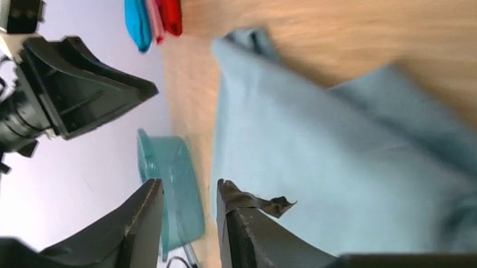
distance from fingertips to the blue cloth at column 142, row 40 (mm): 441
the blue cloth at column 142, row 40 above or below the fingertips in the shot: above
